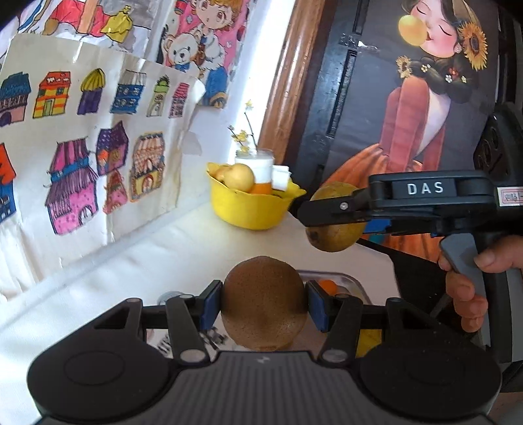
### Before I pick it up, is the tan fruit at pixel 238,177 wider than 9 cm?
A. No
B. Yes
A

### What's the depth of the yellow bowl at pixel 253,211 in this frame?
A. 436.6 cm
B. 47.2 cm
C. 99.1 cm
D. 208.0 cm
B

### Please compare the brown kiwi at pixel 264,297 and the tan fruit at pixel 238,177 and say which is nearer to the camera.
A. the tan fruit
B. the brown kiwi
B

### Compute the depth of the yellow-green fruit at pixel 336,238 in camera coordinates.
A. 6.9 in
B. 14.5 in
A

